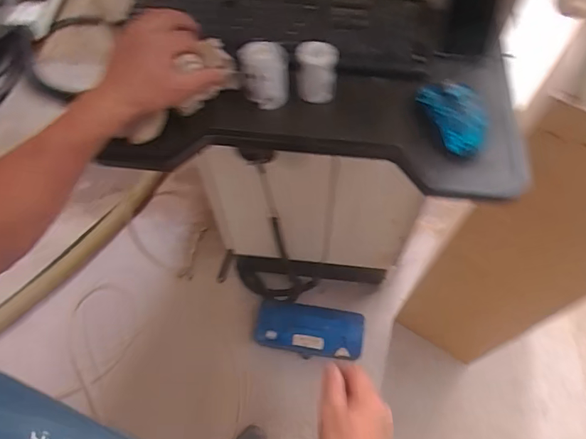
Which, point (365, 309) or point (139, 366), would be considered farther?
point (365, 309)

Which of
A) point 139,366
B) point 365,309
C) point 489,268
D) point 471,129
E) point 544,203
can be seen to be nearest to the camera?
point 471,129

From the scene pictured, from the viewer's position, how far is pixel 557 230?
2.502ft

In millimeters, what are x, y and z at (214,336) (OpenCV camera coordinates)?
(-276, 411, 1528)

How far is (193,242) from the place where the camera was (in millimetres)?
1692

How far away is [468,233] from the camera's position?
101.2 cm

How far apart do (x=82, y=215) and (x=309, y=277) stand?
0.93 meters

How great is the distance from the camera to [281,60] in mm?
537

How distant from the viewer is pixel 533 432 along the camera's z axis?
131.1 cm

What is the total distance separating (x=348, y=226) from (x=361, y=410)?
809mm

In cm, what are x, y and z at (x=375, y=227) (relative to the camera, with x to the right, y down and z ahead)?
(23.3, 2.3, 122.5)

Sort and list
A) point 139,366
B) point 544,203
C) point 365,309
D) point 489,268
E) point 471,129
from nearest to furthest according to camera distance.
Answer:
point 471,129 < point 544,203 < point 489,268 < point 139,366 < point 365,309

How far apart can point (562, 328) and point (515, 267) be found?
775 millimetres

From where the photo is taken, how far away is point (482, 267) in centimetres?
106.1

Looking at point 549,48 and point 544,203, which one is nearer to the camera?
point 544,203

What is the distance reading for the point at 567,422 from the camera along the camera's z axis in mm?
1351

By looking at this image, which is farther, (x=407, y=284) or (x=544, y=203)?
(x=407, y=284)

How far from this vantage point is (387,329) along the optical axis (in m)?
1.60

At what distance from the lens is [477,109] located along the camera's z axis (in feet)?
1.77

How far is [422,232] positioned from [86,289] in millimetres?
1281

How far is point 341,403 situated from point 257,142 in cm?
32.4

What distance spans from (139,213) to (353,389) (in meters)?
1.46

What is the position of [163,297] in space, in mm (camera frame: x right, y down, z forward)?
(-476, 288, 1601)
